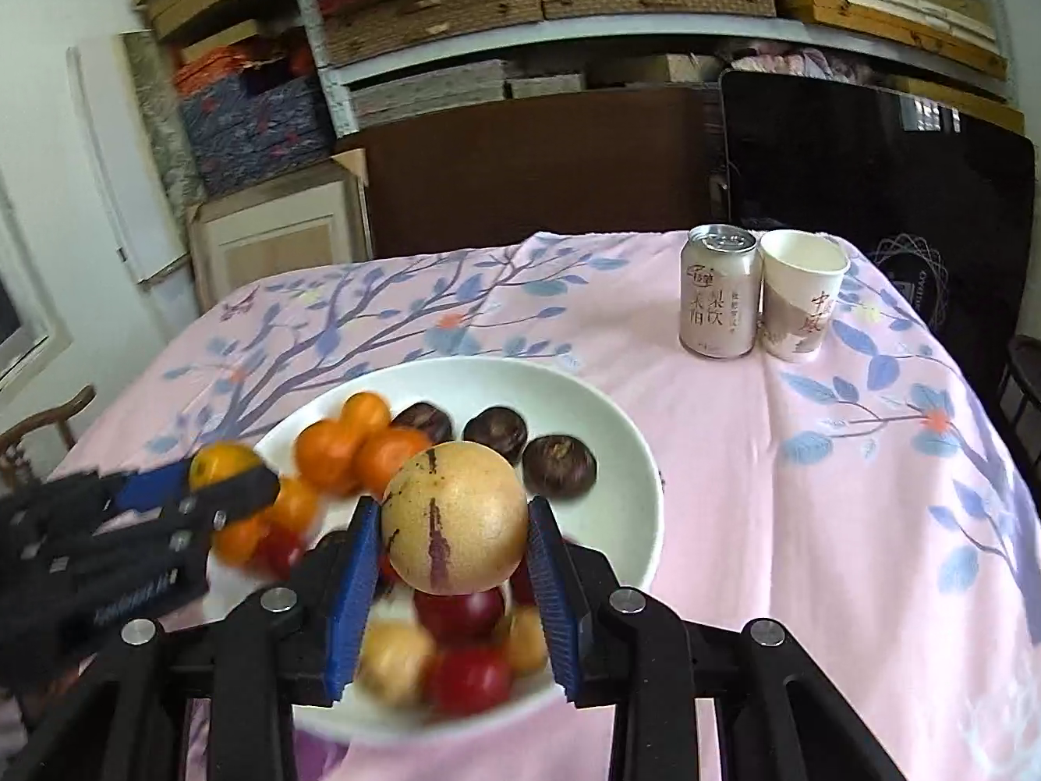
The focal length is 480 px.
Q1. Pushing the paper cup from its right side in the image, would it travel toward the middle or the edge of the photo?
A1. the middle

Q2. If you stood in front of the camera facing into its lens, which hand would be on the side of the paper cup: right or left?
A2. left

Q3. Compared with the paper cup, does the pale yellow fruit located at (454, 505) need the focus ring turned more toward infinity?
A3. no

Q4. With y growing downward, would a filter keeping objects whose y is smaller than the y of the red tomato located at (454, 619) keep the paper cup?
A4. yes

